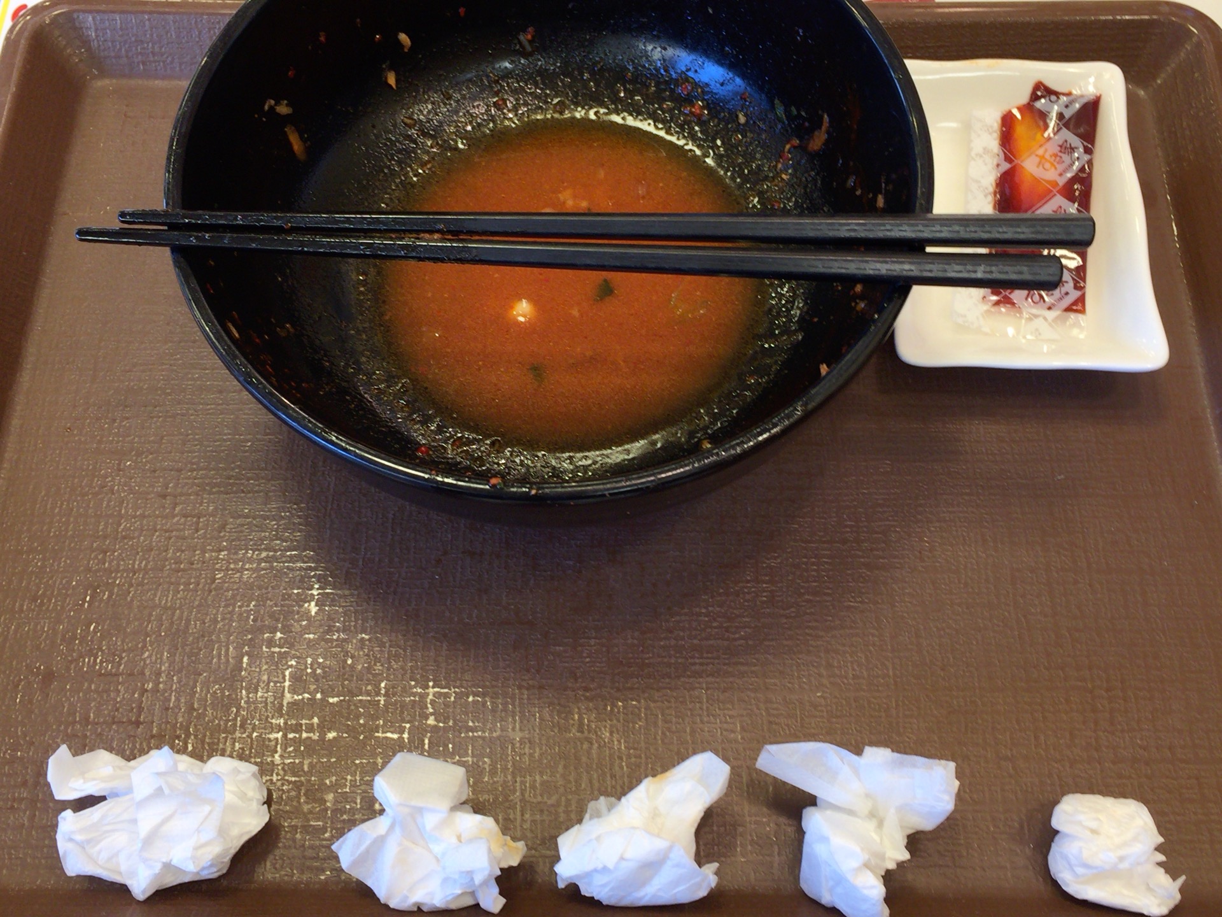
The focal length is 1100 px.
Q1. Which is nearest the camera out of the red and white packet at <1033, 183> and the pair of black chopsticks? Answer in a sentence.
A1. Comparing the red and white packet at <1033, 183> with the pair of black chopsticks, the nearer to the camera is the pair of black chopsticks.

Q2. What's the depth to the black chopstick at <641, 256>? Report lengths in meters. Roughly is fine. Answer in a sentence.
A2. The black chopstick at <641, 256> has a depth from the camera of 0.25 metres.

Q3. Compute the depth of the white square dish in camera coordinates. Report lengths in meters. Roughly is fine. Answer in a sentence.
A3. The distance between the lens and the white square dish is 0.30 metres.

